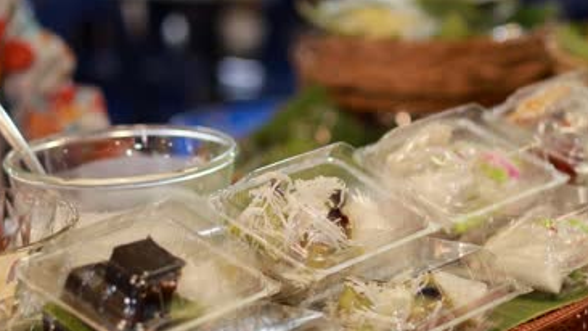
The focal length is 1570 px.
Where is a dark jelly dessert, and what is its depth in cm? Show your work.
Pixel: (129, 285)
Edges: (66, 293), (180, 272)
Size in pixels = √((180 − 66)² + (293 − 272)²) = 116 px
True size ≈ 6.4 cm
Distance = focal length × true size ÷ size in pixels = 1570 × 6.4 ÷ 116 = 86.6 cm
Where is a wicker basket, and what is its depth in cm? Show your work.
Pixel: (420, 69)
Edges: (298, 69), (548, 69)
Size in pixels = 548 − 298 = 250 px
True size ≈ 27.7 cm
Distance = focal length × true size ÷ size in pixels = 1570 × 27.7 ÷ 250 = 174.0 cm
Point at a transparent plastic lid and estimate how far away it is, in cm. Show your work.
Pixel: (143, 278)
Edges: (18, 275), (275, 285)
Size in pixels = √((275 − 18)² + (285 − 275)²) = 257 px
True size ≈ 14.3 cm
Distance = focal length × true size ÷ size in pixels = 1570 × 14.3 ÷ 257 = 87.4 cm
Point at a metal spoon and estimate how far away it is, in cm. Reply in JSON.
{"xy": [8, 127], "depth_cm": 106.4}
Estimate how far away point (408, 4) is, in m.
1.912
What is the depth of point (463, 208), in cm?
103.2
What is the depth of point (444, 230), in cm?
101.6
